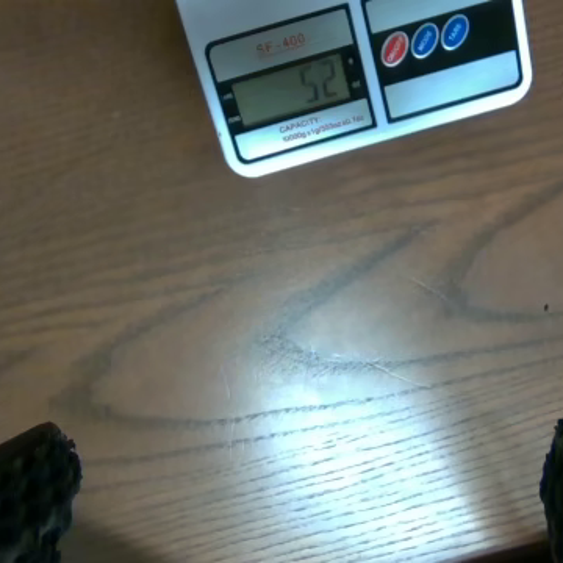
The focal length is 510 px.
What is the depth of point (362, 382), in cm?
27.7
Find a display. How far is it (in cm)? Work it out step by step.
Location: (305, 86)
Endpoints: (238, 107), (344, 75)
Span in the image = √((344 - 238)² + (107 - 75)²) = 111 px
Actual span ≈ 5.1 cm
Depth = focal length · actual span / span in the image = 510 · 5.1 / 111 = 23.4 cm
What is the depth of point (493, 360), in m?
0.278
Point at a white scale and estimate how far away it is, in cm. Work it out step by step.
Location: (333, 75)
Endpoints: (204, 88), (529, 88)
Span in the image = 529 - 204 = 325 px
Actual span ≈ 15.4 cm
Depth = focal length · actual span / span in the image = 510 · 15.4 / 325 = 24.2 cm
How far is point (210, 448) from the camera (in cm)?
28.0
